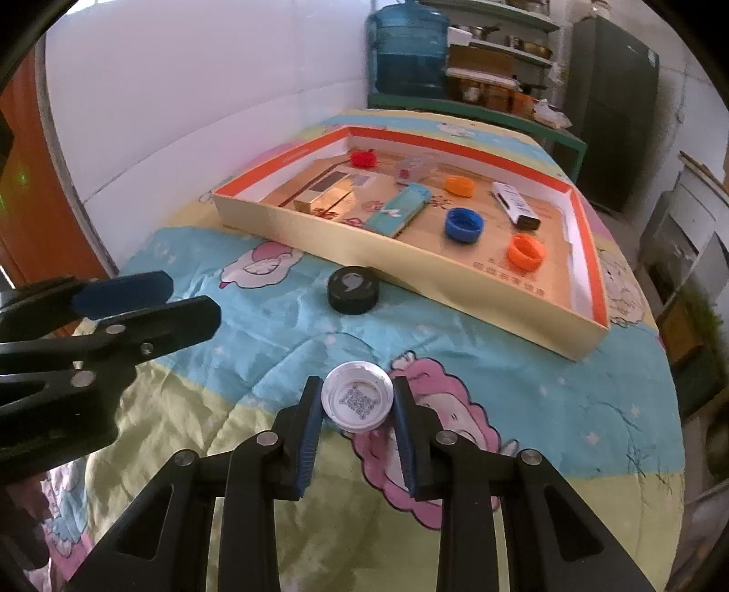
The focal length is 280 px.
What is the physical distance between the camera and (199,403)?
0.122 m

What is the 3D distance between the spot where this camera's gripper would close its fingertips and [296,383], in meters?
0.031

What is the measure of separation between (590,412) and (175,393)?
9.04 inches

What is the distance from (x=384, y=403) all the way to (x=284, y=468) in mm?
57

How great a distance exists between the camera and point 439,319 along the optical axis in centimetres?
15.2

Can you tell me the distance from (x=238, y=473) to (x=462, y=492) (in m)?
0.057

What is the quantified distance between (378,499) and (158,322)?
0.356 feet

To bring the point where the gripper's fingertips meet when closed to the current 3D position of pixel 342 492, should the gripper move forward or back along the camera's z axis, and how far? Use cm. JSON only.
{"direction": "back", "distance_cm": 3.1}

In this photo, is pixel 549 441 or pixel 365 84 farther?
pixel 365 84

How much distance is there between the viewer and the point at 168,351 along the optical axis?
0.085 metres

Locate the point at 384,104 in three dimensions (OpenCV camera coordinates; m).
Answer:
(0.089, -0.719, 0.782)

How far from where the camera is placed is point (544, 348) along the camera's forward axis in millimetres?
137

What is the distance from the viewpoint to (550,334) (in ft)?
0.422

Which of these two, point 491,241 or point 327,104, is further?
point 327,104

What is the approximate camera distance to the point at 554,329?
12.5 centimetres

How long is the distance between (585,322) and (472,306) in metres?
0.066

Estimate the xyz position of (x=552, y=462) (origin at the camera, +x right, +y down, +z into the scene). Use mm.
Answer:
(93, 73, 97)

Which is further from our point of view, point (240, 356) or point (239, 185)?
point (239, 185)

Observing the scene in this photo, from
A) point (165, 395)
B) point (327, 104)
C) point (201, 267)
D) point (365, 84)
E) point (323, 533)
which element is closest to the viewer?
point (323, 533)

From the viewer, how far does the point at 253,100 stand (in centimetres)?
31.0

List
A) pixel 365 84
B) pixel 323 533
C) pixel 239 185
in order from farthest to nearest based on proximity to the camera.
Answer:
pixel 365 84 > pixel 239 185 > pixel 323 533

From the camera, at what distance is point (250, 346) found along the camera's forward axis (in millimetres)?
144

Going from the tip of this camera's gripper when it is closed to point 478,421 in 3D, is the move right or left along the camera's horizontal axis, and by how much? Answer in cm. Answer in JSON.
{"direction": "right", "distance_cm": 5.4}

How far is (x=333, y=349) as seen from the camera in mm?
143

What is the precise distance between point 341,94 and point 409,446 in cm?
80.1

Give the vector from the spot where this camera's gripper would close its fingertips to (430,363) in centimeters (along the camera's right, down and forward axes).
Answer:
(3.5, -1.1, 0.6)

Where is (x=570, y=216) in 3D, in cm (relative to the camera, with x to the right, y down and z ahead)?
(21.9, -9.9, 21.7)
